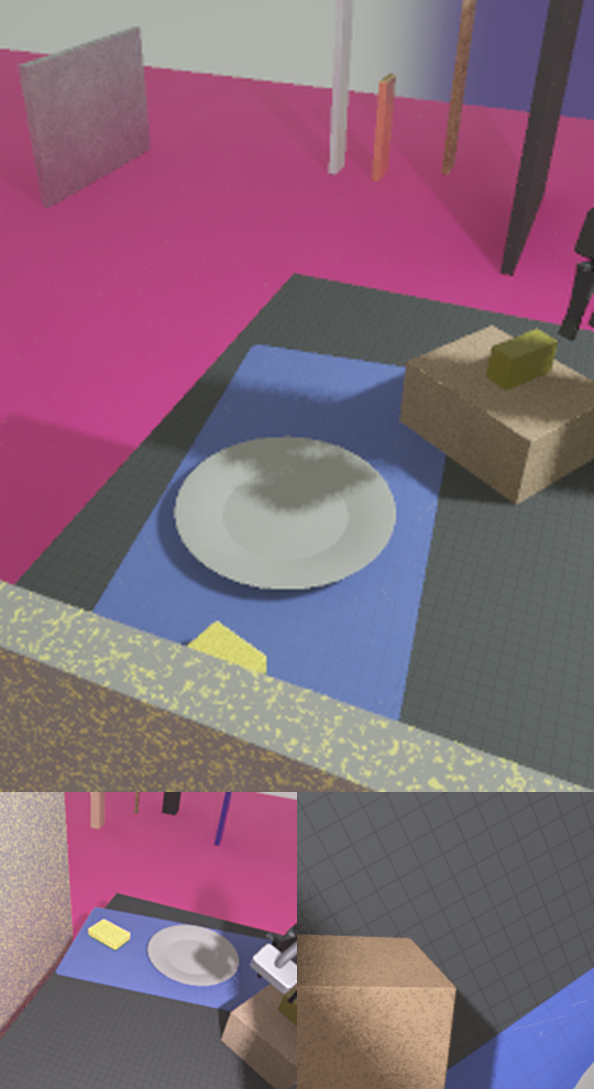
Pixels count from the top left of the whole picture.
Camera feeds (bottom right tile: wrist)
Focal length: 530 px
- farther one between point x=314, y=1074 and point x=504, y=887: point x=504, y=887
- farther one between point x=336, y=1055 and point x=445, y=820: point x=445, y=820
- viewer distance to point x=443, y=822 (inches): 12.4
